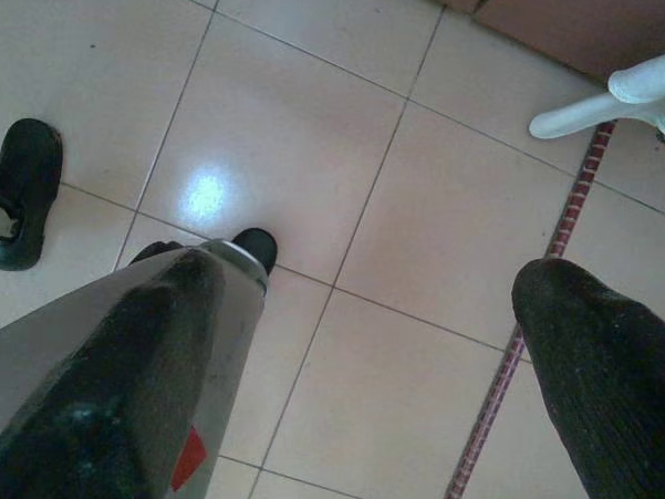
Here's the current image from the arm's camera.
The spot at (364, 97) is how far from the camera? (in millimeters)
633 millimeters
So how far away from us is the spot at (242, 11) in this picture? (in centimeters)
60.0 centimeters
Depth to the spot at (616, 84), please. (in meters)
0.522 meters
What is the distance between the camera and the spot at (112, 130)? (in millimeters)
598 millimeters
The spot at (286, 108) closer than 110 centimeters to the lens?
Yes
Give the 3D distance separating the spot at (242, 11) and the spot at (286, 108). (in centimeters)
14.0 centimeters
